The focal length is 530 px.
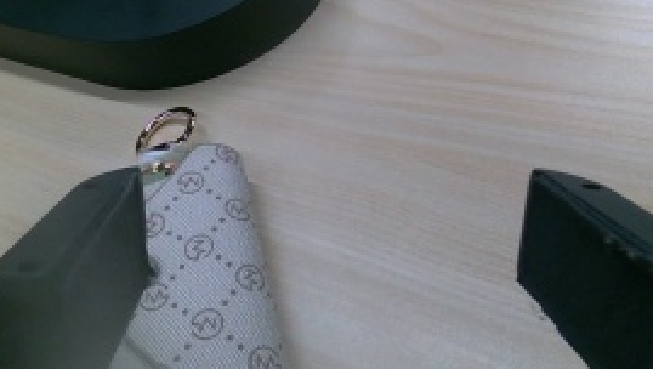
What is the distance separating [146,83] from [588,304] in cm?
20.1

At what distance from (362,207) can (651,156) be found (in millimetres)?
94

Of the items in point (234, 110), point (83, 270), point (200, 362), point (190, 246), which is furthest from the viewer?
point (234, 110)

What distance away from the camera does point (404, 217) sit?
0.178 meters

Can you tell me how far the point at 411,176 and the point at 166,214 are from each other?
8.4cm

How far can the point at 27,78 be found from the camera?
25.3 centimetres

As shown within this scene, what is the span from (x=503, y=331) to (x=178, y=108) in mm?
147

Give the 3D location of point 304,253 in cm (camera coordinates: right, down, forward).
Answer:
(-0.7, 2.3, 17.6)

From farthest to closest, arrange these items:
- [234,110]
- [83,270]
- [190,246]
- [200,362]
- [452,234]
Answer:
[234,110], [452,234], [190,246], [200,362], [83,270]

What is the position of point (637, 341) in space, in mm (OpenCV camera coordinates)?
(41, 21, 73)

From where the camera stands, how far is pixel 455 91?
0.674ft

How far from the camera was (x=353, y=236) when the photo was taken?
17.7cm

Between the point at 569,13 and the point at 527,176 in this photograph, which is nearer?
the point at 527,176

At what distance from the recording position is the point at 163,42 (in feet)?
0.692

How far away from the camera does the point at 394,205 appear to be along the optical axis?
181 millimetres

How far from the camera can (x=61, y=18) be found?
27.7 centimetres

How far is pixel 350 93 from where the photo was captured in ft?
0.700

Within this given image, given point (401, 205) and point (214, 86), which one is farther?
point (214, 86)

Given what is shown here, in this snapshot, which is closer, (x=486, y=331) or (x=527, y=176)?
(x=486, y=331)

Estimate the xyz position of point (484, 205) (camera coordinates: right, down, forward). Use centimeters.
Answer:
(5.1, 0.7, 17.6)

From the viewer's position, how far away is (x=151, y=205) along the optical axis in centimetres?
16.1

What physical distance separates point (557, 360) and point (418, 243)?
49mm

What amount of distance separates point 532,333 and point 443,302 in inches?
0.98
